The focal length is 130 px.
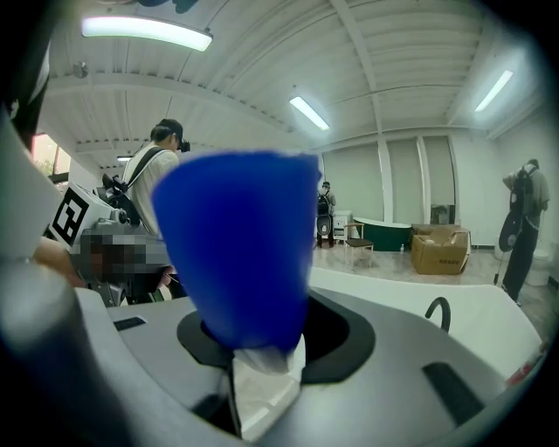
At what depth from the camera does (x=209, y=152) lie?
3.263 metres

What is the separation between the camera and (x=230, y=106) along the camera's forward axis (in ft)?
5.362

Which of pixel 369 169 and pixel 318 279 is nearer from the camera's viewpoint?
pixel 318 279

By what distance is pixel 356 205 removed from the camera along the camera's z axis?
10.714ft

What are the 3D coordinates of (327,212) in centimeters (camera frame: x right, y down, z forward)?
(102.7, -17.8, 278.6)

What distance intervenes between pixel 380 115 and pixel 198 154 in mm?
4373

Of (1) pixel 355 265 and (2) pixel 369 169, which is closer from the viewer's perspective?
(1) pixel 355 265

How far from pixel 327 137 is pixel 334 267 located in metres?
3.263

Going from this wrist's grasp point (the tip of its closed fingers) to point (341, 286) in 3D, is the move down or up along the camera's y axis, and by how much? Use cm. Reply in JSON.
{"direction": "down", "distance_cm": 40.7}

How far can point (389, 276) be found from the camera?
1.497m

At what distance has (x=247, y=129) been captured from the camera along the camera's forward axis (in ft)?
8.738

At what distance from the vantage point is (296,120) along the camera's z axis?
2.470 metres

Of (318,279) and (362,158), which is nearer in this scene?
(318,279)

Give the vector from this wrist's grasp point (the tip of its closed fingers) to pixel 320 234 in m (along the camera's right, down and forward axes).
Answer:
(0.926, 0.264, 2.844)

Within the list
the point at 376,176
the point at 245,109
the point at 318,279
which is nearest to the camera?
the point at 318,279

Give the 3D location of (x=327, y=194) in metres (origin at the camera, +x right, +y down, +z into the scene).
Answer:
(1.047, -0.592, 2.816)

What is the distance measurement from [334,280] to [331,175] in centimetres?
343.0

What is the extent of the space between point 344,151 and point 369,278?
11.795 ft

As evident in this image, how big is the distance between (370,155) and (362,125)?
31.62 inches

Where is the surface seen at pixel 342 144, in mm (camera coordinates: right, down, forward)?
(1721, -2101, 3127)

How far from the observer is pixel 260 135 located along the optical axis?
9.864 ft

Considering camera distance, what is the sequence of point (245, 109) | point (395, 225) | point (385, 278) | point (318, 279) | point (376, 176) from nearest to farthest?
point (318, 279)
point (385, 278)
point (245, 109)
point (395, 225)
point (376, 176)

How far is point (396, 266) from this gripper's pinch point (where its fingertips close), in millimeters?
2581

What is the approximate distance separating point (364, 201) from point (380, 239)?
1203 millimetres

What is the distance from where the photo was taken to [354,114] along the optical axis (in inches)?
82.69

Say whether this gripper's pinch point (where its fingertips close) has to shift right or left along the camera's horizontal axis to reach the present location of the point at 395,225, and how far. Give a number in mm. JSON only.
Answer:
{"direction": "right", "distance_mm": 2422}

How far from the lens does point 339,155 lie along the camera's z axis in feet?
10.931
